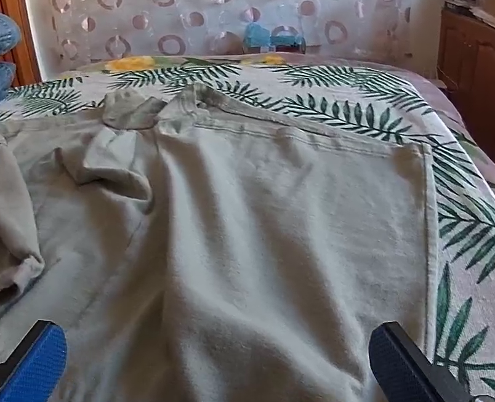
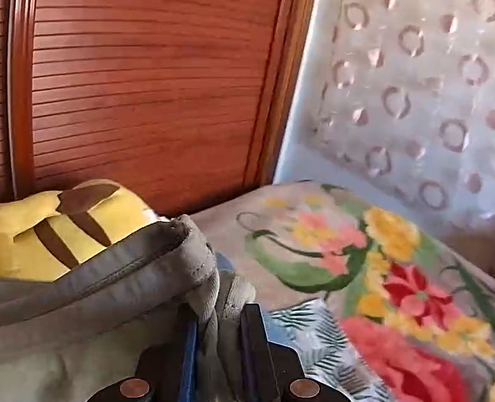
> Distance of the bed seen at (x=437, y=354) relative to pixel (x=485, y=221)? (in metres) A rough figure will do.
1.1 m
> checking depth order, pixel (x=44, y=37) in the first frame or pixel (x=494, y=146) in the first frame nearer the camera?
Pixel (x=494, y=146) in the first frame
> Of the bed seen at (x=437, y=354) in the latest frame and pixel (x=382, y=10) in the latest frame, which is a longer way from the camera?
Pixel (x=382, y=10) in the latest frame
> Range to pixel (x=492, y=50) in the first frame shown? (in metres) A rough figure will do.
1.4 m
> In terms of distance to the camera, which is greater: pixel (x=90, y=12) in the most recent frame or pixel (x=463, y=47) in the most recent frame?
Pixel (x=463, y=47) in the most recent frame
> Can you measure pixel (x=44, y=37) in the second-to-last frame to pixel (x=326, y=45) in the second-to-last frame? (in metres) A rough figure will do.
1.7 m
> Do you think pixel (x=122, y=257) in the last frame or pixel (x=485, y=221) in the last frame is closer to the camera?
Pixel (x=122, y=257) in the last frame
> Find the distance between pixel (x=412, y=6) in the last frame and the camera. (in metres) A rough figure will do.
1.5 m
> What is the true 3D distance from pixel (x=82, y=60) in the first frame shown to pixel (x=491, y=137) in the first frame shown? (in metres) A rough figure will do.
2.3 m
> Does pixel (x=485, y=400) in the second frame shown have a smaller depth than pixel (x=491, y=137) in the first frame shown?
Yes
